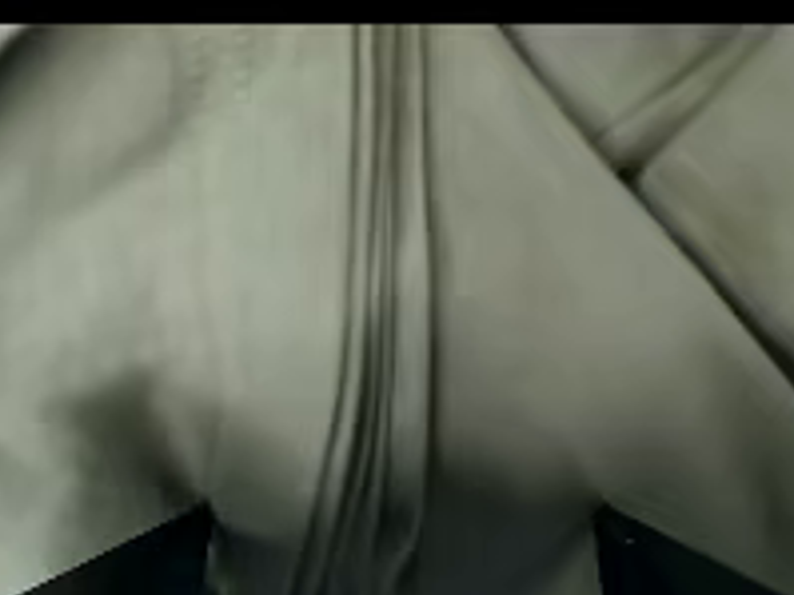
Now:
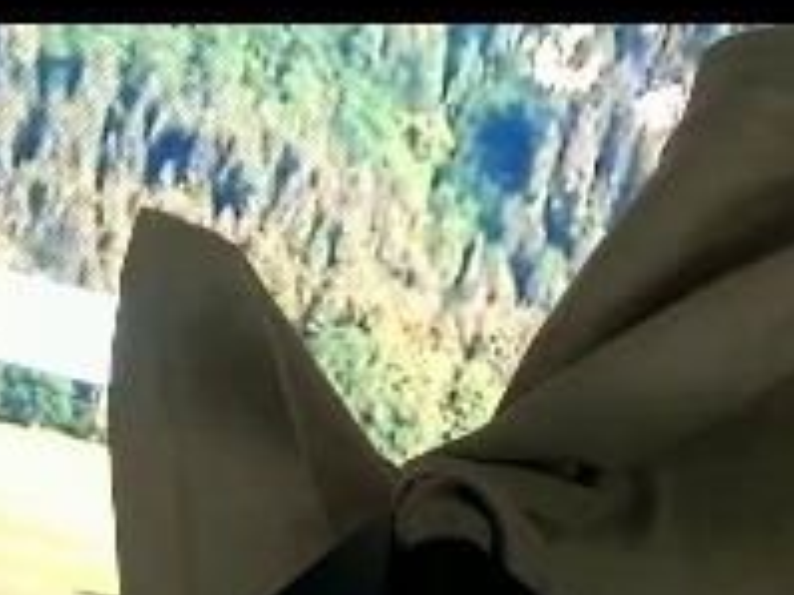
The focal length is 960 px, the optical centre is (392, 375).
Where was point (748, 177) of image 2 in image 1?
out of view
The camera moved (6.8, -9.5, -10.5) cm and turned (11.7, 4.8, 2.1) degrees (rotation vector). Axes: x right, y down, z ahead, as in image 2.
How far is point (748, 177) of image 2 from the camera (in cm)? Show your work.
Same point in image 1: out of view, so can't triangulate
Estimated depth ≈ 19.4 cm
